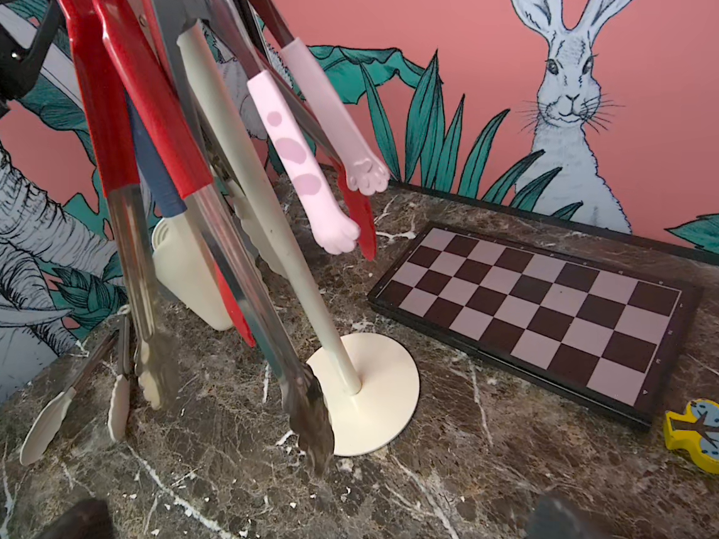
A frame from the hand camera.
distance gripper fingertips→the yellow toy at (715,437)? ~374 millimetres
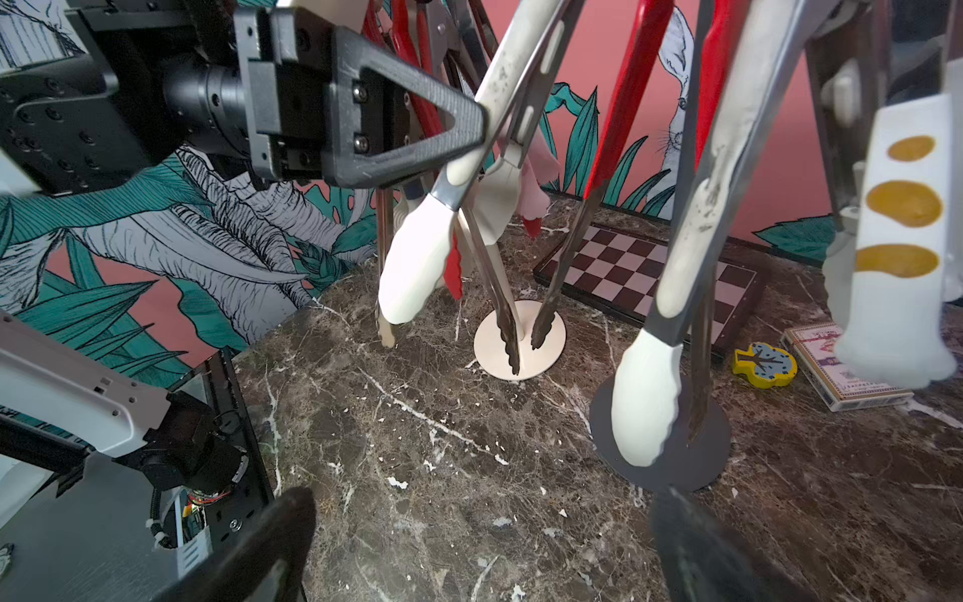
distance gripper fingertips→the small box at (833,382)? ~443 millimetres
